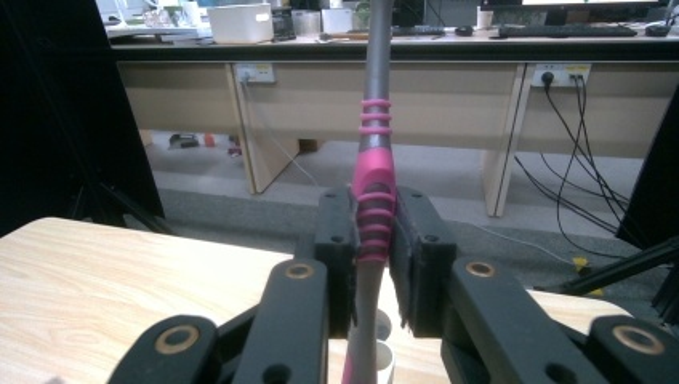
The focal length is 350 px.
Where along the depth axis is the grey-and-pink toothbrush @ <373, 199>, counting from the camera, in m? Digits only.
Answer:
0.096
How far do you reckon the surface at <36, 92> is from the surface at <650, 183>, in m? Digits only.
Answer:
1.972
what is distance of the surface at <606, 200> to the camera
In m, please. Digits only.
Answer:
1.662
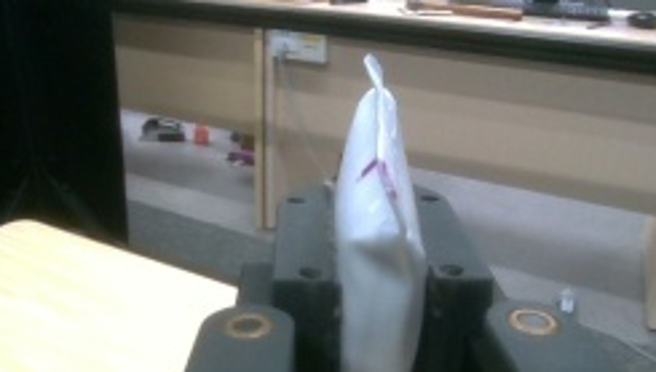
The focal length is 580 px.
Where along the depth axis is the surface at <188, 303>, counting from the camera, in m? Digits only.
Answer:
0.530
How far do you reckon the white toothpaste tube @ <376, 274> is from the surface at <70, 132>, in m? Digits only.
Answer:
1.570
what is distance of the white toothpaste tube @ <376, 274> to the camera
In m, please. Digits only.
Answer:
0.080
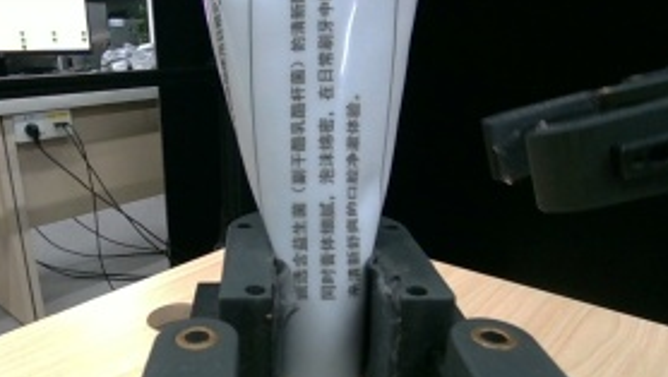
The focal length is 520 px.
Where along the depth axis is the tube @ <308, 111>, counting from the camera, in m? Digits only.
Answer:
0.077
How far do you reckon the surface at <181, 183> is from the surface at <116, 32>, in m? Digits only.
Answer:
5.055
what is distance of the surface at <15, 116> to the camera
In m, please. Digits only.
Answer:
1.388
